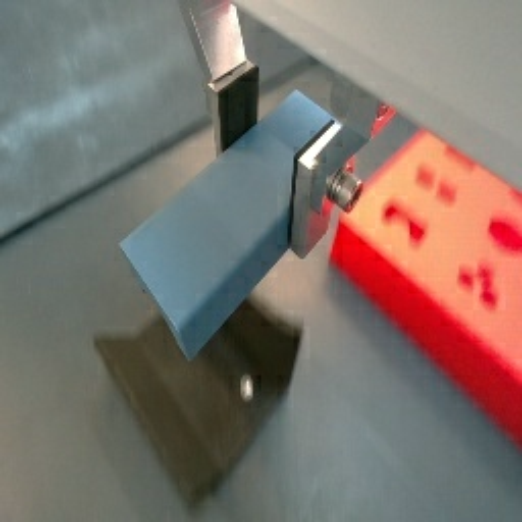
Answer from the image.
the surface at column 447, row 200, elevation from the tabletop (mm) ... 50
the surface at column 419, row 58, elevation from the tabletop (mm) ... 233
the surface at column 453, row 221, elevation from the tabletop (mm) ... 50
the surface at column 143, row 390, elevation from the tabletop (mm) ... 27
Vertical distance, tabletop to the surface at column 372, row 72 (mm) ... 228
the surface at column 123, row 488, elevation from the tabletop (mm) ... 0
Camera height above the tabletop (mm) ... 259
